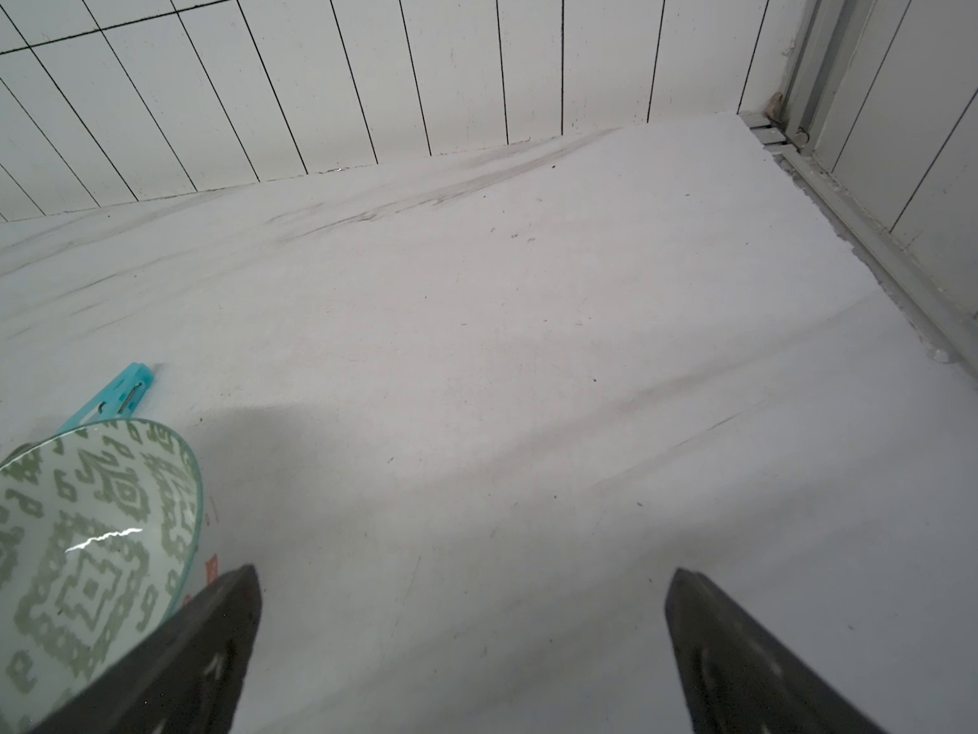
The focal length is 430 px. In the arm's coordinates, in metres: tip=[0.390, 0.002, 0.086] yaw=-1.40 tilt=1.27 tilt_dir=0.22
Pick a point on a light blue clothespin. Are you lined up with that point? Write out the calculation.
Light blue clothespin: at (114, 404)
Going straight down, the gripper lands at: (497, 674)
Offset right in the picture ≈ -0.212 m
Offset up in the picture ≈ 0.121 m
Picture right, in the arm's axes = (cos(yaw), sin(yaw)) = (cos(-1.40), sin(-1.40)) = (0.170, -0.985)
Picture up, in the arm's axes = (-sin(yaw), cos(yaw)) = (0.985, 0.170)
Move = offset right * picture right + offset up * picture up = -0.212 * (0.170, -0.985) + 0.121 * (0.985, 0.170) = (0.083, 0.229) m
Goal = tip + move = (0.390, 0.002) + (0.083, 0.229) = (0.473, 0.231) m
Distance to move = sqrt(0.083^2 + 0.229^2) = 0.244 m
Lined up (within 0.02 m)? 0.244 >= 0.02, so no
